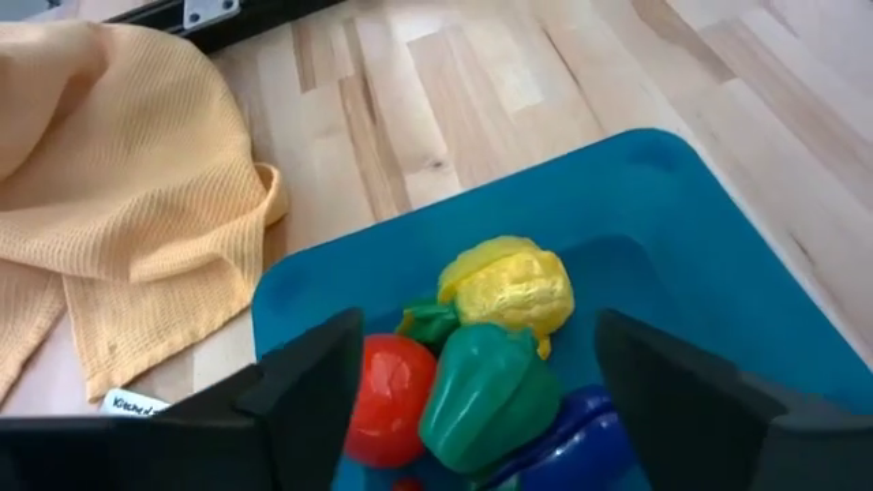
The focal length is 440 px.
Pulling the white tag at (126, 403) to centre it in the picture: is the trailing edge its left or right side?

left

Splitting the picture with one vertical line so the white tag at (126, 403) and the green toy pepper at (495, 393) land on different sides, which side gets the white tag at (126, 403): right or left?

left

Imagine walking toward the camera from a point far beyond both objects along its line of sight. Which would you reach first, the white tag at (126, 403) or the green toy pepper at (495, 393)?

the white tag

